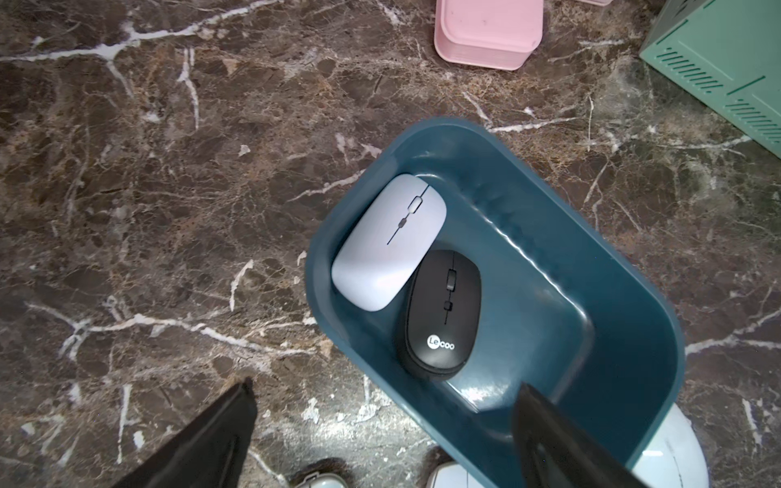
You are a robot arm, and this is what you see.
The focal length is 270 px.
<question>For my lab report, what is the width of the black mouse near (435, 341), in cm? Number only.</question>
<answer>5.7</answer>
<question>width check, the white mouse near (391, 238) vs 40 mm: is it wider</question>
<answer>yes</answer>
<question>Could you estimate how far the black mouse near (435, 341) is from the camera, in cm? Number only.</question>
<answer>20.3</answer>
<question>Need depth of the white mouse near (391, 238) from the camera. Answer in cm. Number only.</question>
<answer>21.3</answer>
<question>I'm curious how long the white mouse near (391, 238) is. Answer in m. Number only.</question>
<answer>0.108</answer>
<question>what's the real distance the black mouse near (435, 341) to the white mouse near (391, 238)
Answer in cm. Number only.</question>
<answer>7.9</answer>
